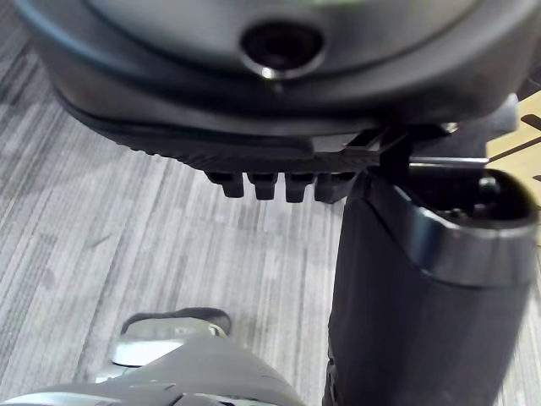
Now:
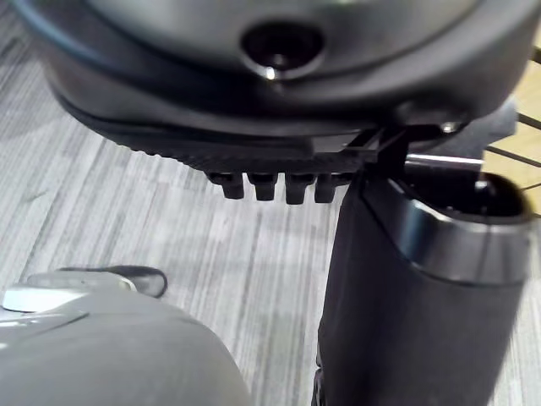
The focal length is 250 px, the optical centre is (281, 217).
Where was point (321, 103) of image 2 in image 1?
on the gripper
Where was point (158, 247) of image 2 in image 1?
[219, 287]
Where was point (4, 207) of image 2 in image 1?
[65, 252]
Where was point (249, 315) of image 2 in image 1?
[304, 350]
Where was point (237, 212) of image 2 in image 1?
[286, 249]
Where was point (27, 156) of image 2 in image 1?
[86, 199]
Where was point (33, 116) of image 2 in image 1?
[90, 158]
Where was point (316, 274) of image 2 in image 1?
hidden
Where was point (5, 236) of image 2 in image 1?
[68, 282]
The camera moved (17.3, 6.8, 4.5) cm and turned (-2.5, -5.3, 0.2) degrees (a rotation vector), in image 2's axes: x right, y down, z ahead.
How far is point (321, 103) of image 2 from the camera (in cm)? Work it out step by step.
Match in image 1: it moves with the camera, so can't triangulate
Depth ≈ 4.5 cm
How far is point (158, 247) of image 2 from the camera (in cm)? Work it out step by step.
Match in image 1: (219, 287)
Lens distortion: small
Corrected for the turn = (219, 287) rotated by (2.5, 5.3, -0.2) degrees = (244, 274)
Disparity in x = 244 − 158 = 86 px
Pixels from centre = 244 − 281 = -37 px
Depth = (focal length × move right − pixels from centre × move ahead) / disparity = (250 × 17.3 − (-37) × 4.5) / 86 = (4325 − (-166.5)) / 86 = 4491.5 / 86 = 52.2 cm
